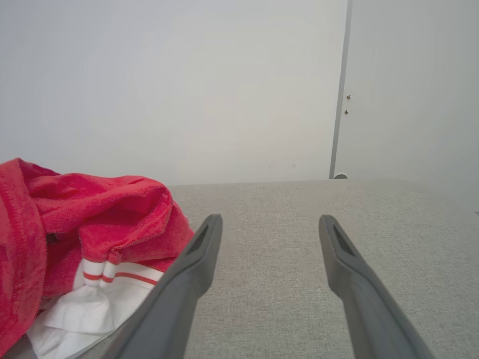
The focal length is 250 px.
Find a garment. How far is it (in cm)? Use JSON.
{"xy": [39, 220], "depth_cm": 16.4}
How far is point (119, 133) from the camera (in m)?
0.580
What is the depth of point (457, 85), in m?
0.621
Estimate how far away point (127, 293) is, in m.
0.201
